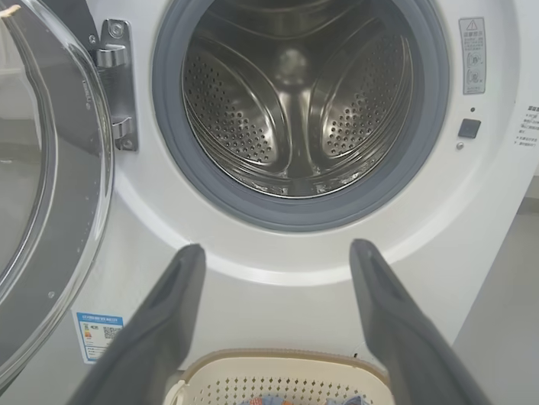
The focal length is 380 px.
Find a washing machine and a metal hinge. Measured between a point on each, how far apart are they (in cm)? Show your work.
Washing machine: at (282, 95), depth ≈ 75.1 cm
Metal hinge: at (113, 54), depth ≈ 37.2 cm
Offset in the image plane ≈ 18.1 cm
Depth offset = 75.1 - 37.2 = 37.9 cm
Distance = √(offset in the image plane² + depth offset²) = √(18.1² + 37.9²) = 42.0 cm
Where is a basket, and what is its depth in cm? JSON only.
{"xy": [235, 375], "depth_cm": 52.6}
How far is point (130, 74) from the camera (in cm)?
39.8
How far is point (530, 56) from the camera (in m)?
0.39
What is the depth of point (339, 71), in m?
0.73
